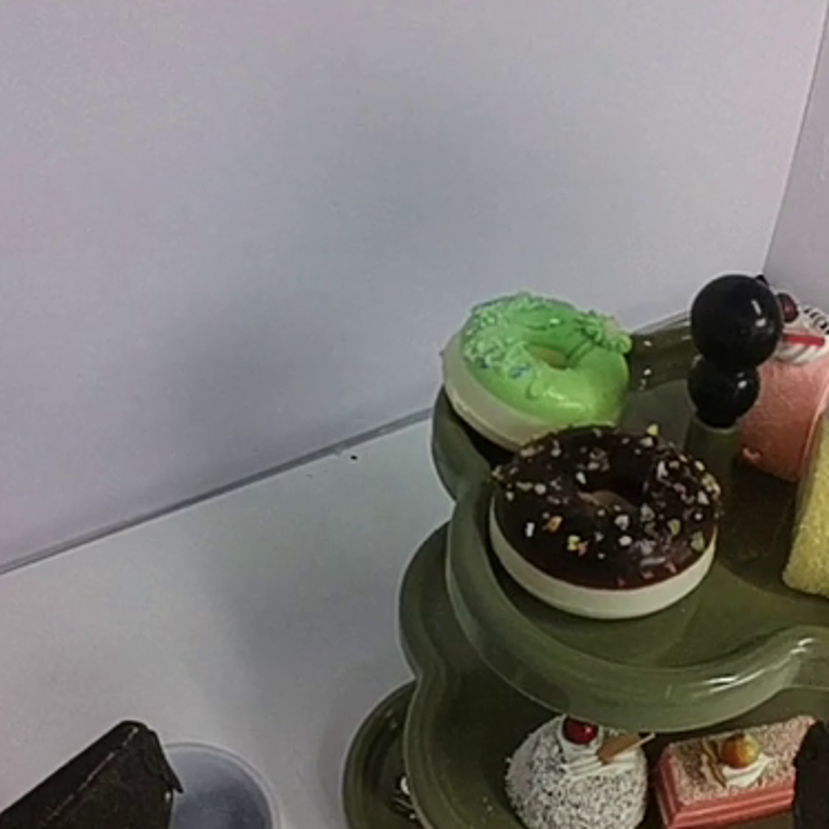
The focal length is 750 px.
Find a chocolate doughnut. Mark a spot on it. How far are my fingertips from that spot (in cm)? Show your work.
Where the fingertips would meet: pixel (483, 774), depth ≈ 9.3 cm
Chocolate doughnut: pixel (604, 522), depth ≈ 19.9 cm
Forward = object depth - fingertip depth = 19.9 - 9.3 = 10.6 cm
Right of the fingertips ≈ 3.2 cm
Down from the fingertips ≈ -1.6 cm
Distance = sqrt(forward^2 + right^2 + down^2) = sqrt(10.6^2 + 3.2^2 + (-1.6)^2) = 11.2 cm
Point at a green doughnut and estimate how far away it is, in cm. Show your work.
Pixel: (535, 364)
Edge pixels: (447, 386), (630, 344)
Apparent size = sqrt((630 - 447)^2 + (386 - 344)^2) = 188 px
True size ≈ 7.0 cm
Depth = focal length * true size / apparent size = 750 * 7.0 / 188 = 27.9 cm
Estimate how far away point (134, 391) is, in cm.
50.1
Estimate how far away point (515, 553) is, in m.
0.206
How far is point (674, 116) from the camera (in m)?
0.718
